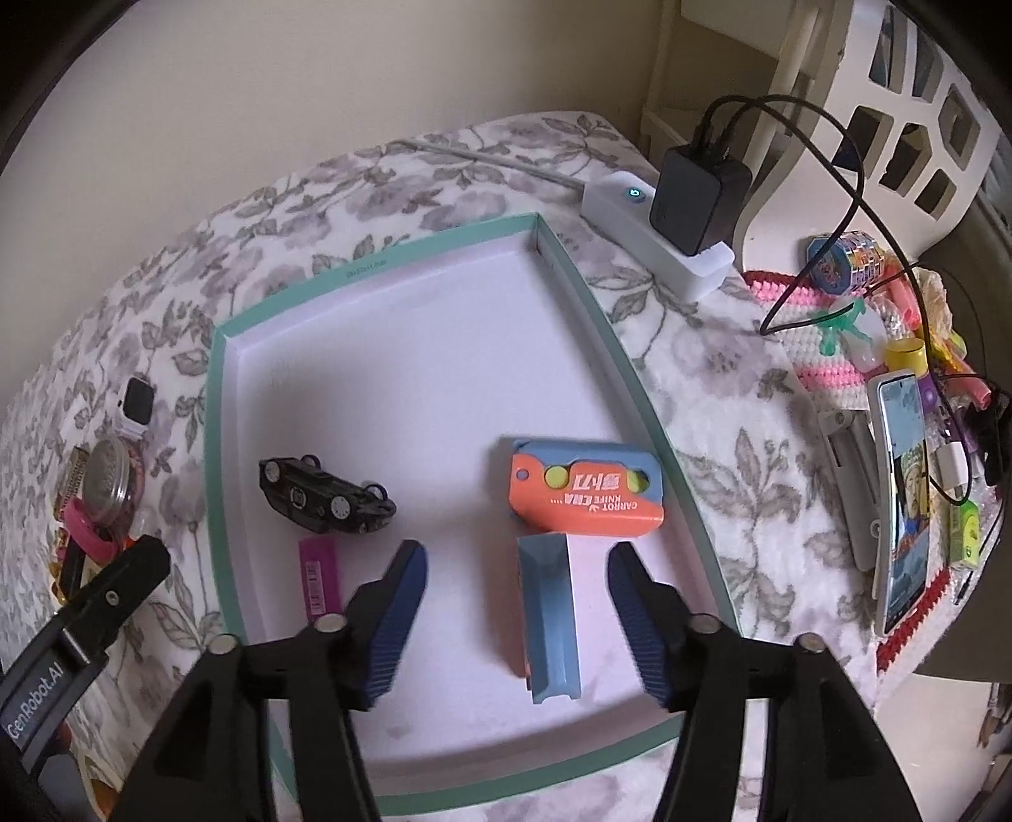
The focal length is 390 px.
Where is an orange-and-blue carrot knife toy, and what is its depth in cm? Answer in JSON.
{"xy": [586, 500], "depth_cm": 16.4}
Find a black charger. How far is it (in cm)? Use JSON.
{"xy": [699, 190], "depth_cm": 16.1}
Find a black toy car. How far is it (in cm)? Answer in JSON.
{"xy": [323, 497], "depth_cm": 15.4}
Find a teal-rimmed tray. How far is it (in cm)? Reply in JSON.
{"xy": [212, 405], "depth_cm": 18.2}
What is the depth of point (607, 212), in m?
0.236
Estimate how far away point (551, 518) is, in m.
0.164
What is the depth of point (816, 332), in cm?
24.2
